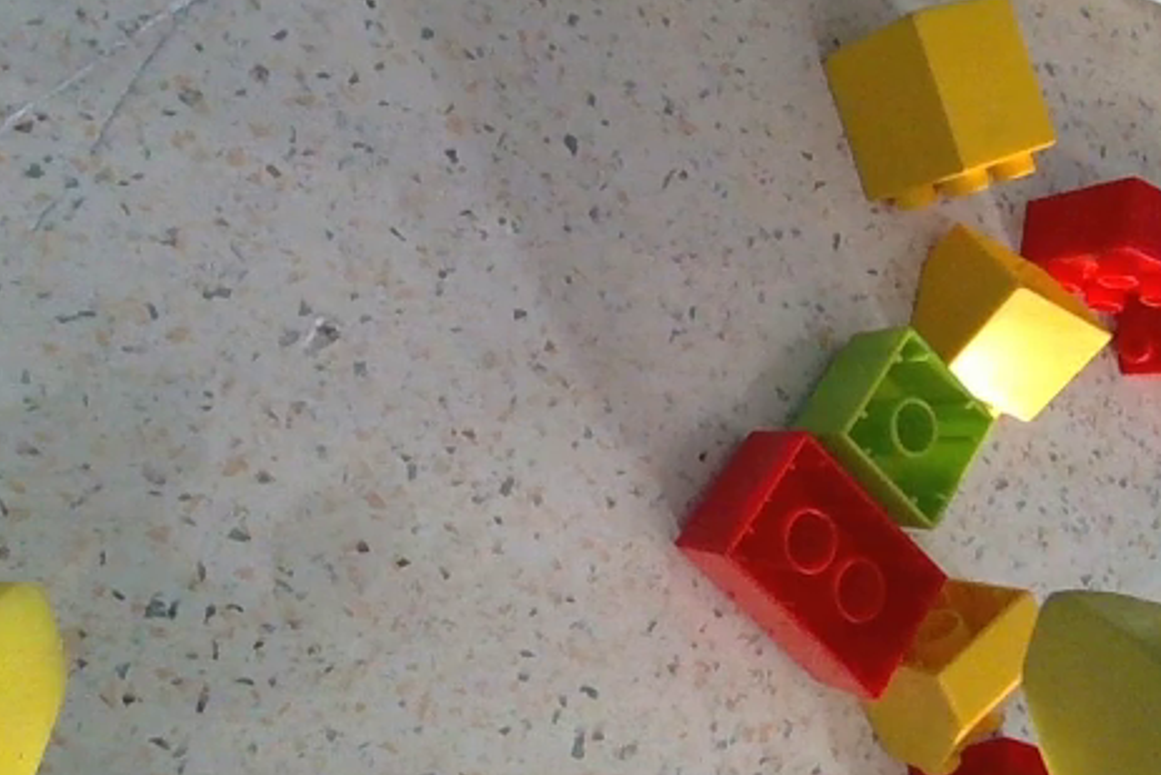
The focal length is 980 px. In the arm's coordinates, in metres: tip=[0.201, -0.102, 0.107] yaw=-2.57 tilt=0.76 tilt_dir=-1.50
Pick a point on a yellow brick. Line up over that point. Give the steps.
Yellow brick: pixel (1014, 337)
Going straight down, the gripper lands at: (322, 546)
Offset right in the image ≈ 0.152 m
Offset up in the image ≈ 0.044 m
Image right, in the arm's axes = (cos(yaw), sin(yaw)) = (cos(-2.57), sin(-2.57)) = (-0.841, -0.541)
Image up, in the arm's axes = (-sin(yaw), cos(yaw)) = (0.541, -0.841)
Move = offset right × image right + offset up × image up = 0.152 × (-0.841, -0.541) + 0.044 × (0.541, -0.841) = (-0.104, -0.119) m
Target = tip + move = (0.201, -0.102) + (-0.104, -0.119) = (0.097, -0.221) m
Length of the move = √((-0.104)² + (-0.119)²) = 0.158 m
Already lined up (within 0.02 m)? 0.158 ≥ 0.02, so no
